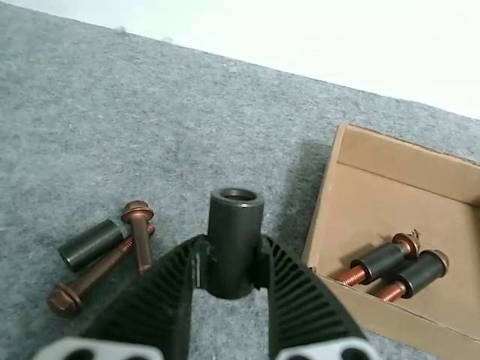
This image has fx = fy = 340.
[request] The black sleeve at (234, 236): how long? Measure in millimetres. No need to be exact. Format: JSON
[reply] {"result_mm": 41}
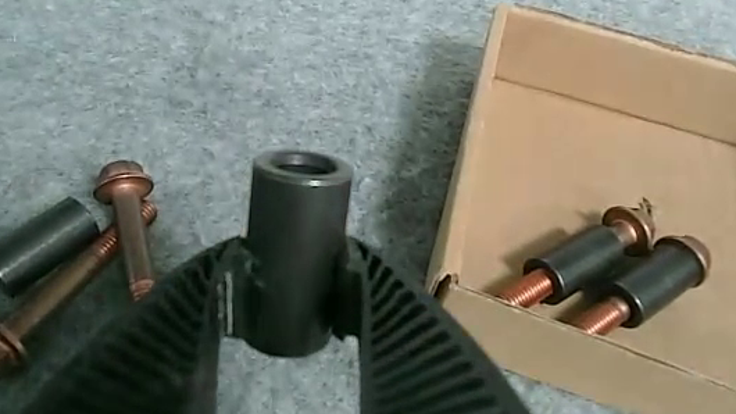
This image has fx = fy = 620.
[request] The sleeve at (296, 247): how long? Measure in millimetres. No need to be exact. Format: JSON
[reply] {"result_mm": 42}
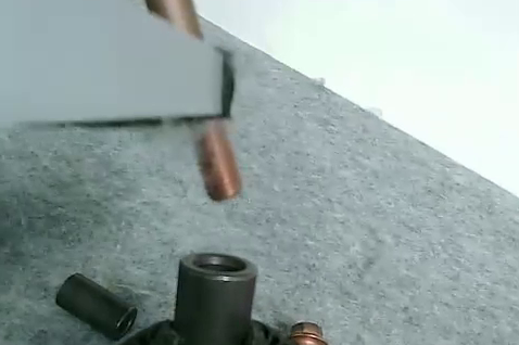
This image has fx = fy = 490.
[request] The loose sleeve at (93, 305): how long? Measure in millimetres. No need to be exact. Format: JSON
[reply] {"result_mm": 38}
